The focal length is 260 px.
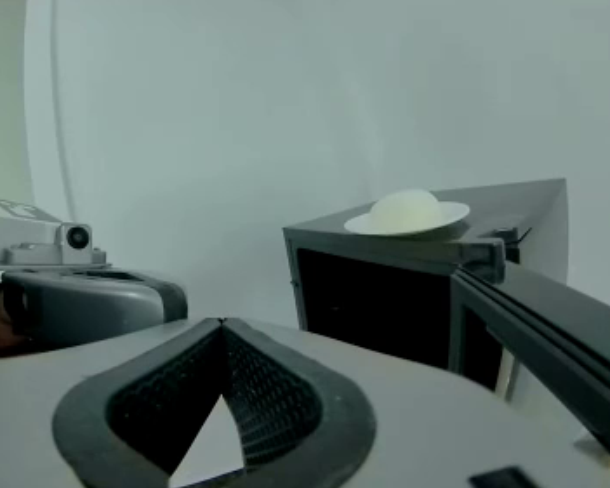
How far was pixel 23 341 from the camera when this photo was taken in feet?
0.31

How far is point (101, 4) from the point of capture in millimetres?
456

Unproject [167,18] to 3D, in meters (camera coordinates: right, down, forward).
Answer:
(-0.408, -0.750, 0.584)

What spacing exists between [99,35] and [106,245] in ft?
2.25

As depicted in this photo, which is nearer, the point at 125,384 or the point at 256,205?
the point at 125,384

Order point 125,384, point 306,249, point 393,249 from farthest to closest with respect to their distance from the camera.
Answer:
point 306,249
point 393,249
point 125,384

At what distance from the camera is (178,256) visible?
70.4 cm

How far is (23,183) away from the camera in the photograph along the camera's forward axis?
51.1 centimetres

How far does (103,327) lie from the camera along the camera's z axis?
8.2 centimetres

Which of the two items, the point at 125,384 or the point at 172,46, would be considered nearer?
the point at 125,384

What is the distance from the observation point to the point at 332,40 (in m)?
0.80

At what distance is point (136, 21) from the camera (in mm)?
532

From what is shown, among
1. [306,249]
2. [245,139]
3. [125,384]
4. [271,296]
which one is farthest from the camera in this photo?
[271,296]

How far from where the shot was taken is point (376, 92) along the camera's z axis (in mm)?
763

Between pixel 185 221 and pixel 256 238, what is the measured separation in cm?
23.2

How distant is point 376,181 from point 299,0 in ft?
2.62

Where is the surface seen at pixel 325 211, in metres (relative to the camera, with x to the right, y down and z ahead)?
(0.075, -0.114, 0.939)

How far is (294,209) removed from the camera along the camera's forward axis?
880 millimetres

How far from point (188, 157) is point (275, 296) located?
1.738 feet

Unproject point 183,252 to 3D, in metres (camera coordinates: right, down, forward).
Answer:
(-0.348, 0.034, 0.711)

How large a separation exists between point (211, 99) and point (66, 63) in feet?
1.60

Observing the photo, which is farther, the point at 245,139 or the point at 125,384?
the point at 245,139

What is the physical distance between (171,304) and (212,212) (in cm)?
69.9
